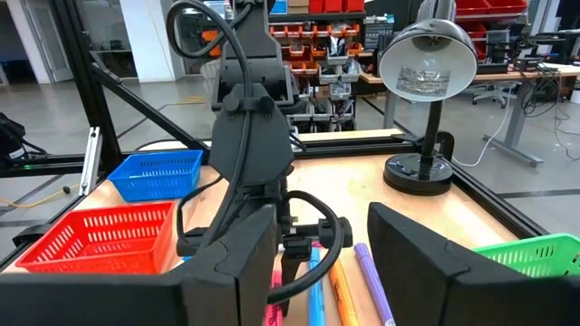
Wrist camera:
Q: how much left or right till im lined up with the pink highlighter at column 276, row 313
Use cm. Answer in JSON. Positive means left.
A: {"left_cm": 2.6}
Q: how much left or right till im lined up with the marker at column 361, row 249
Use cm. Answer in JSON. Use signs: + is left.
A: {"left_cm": -8.1}
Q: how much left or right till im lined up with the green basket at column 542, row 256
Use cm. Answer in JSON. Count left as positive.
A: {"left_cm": -27.6}
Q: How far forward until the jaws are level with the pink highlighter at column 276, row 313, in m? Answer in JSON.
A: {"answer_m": 0.135}
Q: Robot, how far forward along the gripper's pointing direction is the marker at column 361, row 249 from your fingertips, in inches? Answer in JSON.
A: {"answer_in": 8.9}
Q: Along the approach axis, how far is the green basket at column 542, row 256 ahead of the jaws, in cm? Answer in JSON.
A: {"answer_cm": 17.7}
